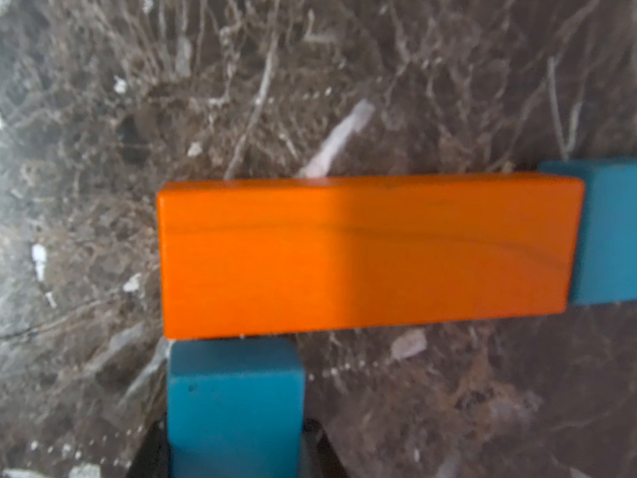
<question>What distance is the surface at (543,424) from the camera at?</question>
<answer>Approximately 132 mm.</answer>
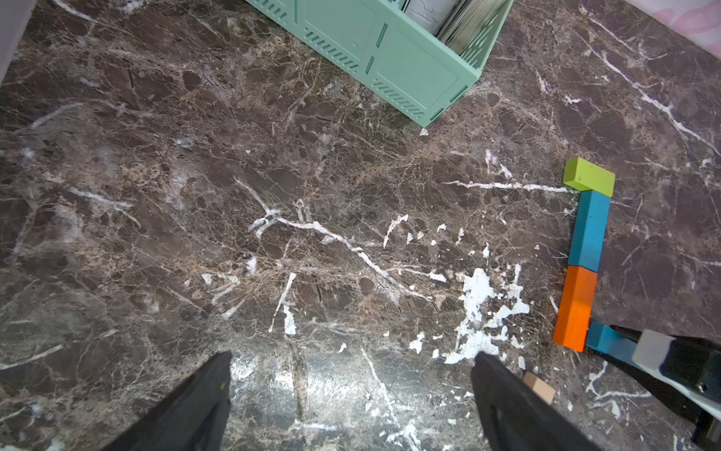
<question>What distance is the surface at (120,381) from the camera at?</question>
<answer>Approximately 212 mm.</answer>
